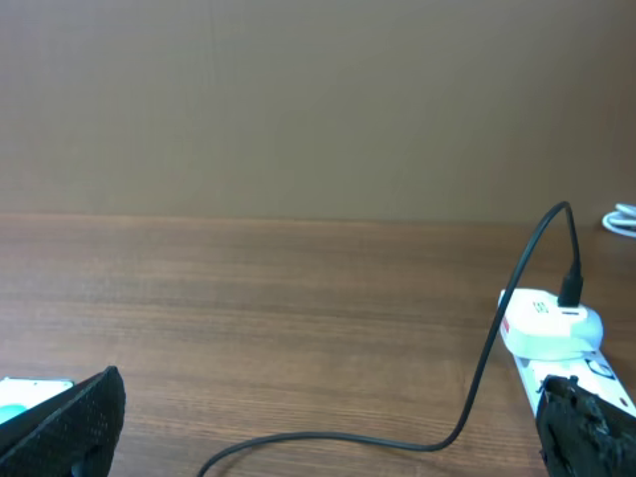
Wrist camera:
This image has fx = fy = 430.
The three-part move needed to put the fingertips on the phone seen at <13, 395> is two hundred forty-six millimetres left, one hundred seventy-five millimetres down and one hundred seventy-four millimetres forward.
